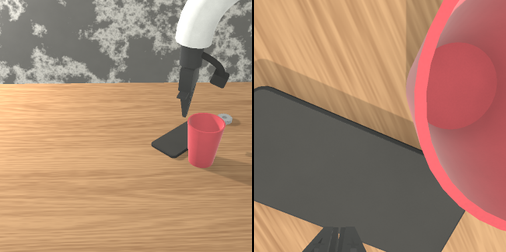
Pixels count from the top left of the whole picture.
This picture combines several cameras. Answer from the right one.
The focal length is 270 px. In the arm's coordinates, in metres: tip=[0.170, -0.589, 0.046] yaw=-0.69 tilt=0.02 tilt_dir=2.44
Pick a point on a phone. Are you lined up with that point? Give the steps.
Phone: at (340, 176)
Where the gripper would land: (348, 186)
Error right in the image: about -0.005 m
Error up in the image: about 0.006 m
Image right, in the arm's axes = (cos(yaw), sin(yaw)) = (cos(-0.69), sin(-0.69)) = (0.771, -0.637)
Image up, in the arm's axes = (-sin(yaw), cos(yaw)) = (0.637, 0.771)
Move = error right * image right + error up * image up = -0.005 * (0.771, -0.637) + 0.006 * (0.637, 0.771) = (0.000, 0.008) m
Target = tip + move = (0.170, -0.589) + (0.000, 0.008) = (0.170, -0.581) m
Distance to move = sqrt(0.000^2 + 0.008^2) = 0.008 m
Lined up (within 0.02 m)? 0.008 < 0.02, so yes
